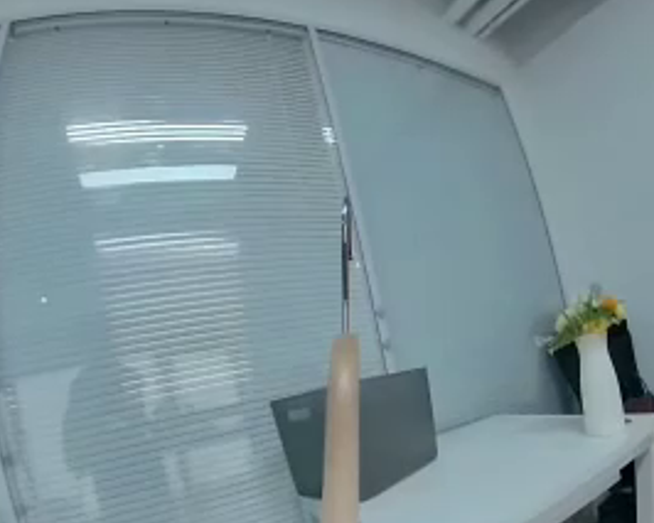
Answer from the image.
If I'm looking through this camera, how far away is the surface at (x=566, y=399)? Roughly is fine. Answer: Maybe 144 cm.
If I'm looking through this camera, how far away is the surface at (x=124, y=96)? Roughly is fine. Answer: Maybe 110 cm.
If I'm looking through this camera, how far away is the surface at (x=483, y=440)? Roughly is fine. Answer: Maybe 87 cm.
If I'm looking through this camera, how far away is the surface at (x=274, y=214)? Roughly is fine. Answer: Maybe 115 cm.
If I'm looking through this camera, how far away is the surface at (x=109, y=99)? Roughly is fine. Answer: Maybe 108 cm.
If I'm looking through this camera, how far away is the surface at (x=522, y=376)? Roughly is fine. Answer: Maybe 135 cm.
